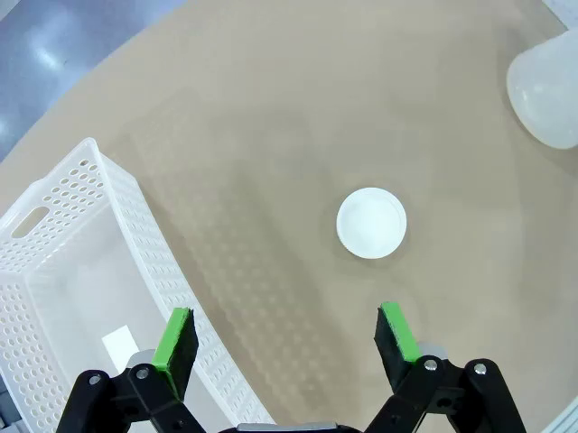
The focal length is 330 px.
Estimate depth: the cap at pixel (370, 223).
approx. 241 millimeters
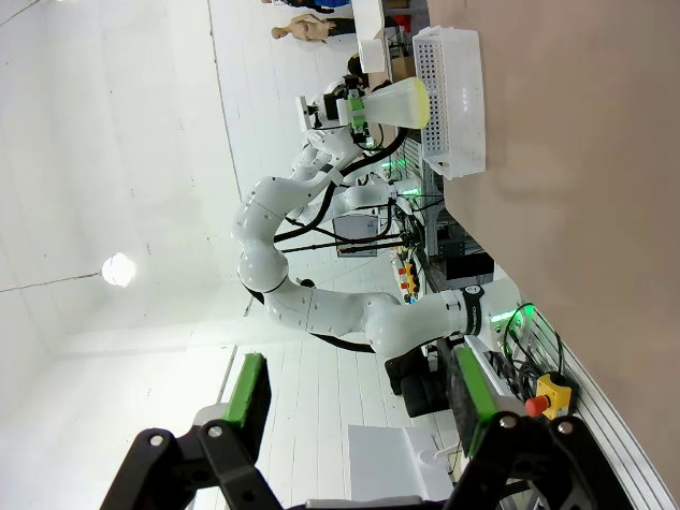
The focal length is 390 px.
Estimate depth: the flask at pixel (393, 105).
approx. 689 millimeters
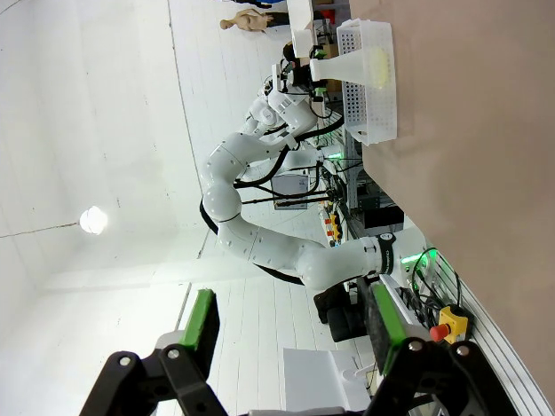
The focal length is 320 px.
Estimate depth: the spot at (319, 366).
approx. 1275 millimeters
